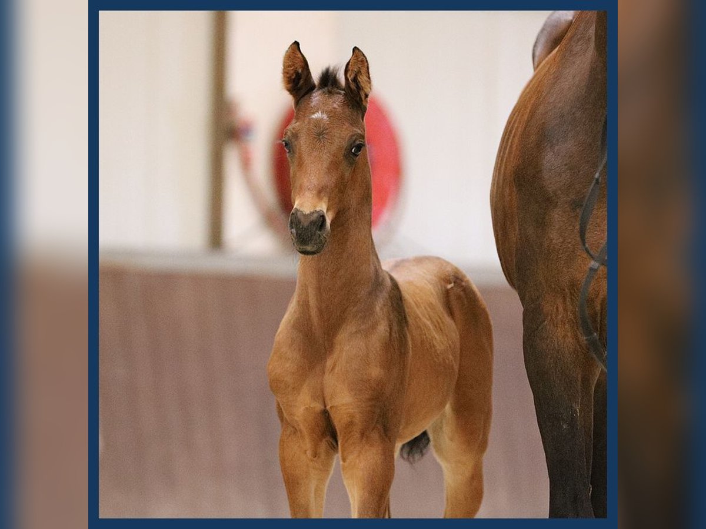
What is the depth value of the bay foal at x=370, y=324? Report lengths in m.
Answer: 3.23 metres.
From this vantage point, how far off is the black strap on horse at x=595, y=260? Report lengths in m.
Answer: 3.34 metres.
In three-dimensional space, how far apart are the surface at x=554, y=66 and the adult horse at x=558, y=254? Report lengths in m.
Answer: 0.52 metres.
Find the depth of the adult horse at x=558, y=254. Report lengths in m.
Answer: 3.39 metres.
Need depth of the surface at x=554, y=66 from the camera. Report lengths in m.
Answer: 3.55 metres.
Let me know the depth of the surface at x=302, y=17. Report lengths in m.
Answer: 3.54 metres.
What is the depth value of the surface at x=132, y=301? Report lengths in m.
Answer: 3.60 metres.
